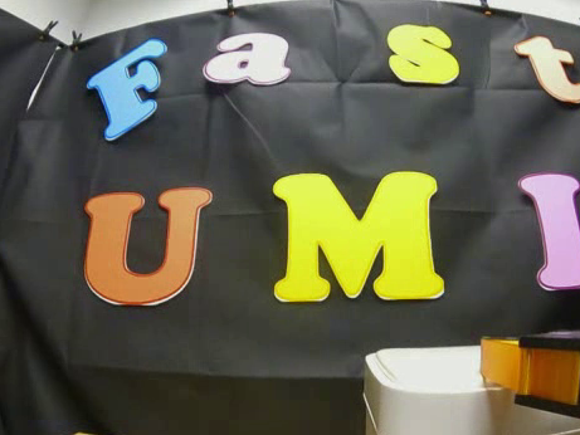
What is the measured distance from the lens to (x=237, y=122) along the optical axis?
97.7 cm

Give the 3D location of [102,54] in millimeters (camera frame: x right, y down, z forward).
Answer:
(-583, -632, 1106)

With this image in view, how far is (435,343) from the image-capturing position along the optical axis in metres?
0.75

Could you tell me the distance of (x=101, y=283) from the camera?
2.740ft

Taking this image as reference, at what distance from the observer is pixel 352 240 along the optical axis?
2.761 ft

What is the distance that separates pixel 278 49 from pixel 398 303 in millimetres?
830

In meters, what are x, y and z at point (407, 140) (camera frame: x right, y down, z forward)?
(0.276, -0.220, 0.926)

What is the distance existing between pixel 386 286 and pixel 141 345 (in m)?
0.54

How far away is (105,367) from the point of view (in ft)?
2.48

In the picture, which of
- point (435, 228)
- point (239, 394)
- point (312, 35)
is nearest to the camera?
point (239, 394)

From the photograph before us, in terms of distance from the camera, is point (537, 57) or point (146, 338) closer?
point (146, 338)

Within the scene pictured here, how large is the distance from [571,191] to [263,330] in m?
0.81

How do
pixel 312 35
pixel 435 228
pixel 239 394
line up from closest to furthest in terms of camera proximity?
pixel 239 394 → pixel 435 228 → pixel 312 35

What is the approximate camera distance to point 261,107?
987 mm

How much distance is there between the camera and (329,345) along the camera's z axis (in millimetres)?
756

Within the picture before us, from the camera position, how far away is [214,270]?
0.83 metres

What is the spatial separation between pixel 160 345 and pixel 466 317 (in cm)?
65.4

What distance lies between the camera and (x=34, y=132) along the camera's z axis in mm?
961

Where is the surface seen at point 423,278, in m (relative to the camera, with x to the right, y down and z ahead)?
(0.282, 0.137, 0.804)

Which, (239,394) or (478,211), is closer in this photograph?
(239,394)

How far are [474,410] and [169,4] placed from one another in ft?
4.98

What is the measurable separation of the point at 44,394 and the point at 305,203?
31.64 inches
